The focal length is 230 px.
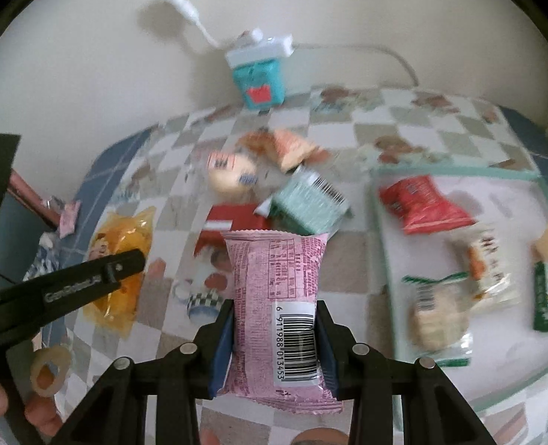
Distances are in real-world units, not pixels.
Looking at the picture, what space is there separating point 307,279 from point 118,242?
0.14 metres

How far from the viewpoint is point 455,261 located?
16.2 cm

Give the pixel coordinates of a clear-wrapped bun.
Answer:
(230,173)

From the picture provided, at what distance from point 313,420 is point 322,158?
279mm

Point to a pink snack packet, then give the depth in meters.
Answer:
(277,307), 0.097 meters

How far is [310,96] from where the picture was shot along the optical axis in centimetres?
37.8

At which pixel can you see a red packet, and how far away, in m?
(420, 203), 0.156 m

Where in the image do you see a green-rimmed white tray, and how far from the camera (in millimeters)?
[379, 244], 197 millimeters

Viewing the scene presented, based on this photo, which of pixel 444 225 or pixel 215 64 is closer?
pixel 444 225

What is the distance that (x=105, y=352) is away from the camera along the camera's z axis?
0.20 m

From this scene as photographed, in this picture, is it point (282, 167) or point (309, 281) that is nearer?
point (309, 281)

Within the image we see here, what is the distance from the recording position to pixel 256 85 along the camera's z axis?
0.35m

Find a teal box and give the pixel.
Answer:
[258, 80]

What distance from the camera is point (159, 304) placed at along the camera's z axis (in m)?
0.22

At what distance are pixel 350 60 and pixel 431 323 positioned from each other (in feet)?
1.44

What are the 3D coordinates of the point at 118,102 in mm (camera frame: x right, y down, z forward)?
(-410, -336, 444)

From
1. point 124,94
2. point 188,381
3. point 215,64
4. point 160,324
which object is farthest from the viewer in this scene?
point 124,94

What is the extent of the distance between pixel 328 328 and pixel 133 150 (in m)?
0.58

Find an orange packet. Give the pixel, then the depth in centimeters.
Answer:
[290,147], 24.8 centimeters

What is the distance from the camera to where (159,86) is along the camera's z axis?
418mm

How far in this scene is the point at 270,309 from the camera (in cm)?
9.7

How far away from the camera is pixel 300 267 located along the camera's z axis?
0.11 metres

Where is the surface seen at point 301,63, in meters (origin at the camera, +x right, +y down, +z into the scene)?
(0.053, -0.309, 0.363)
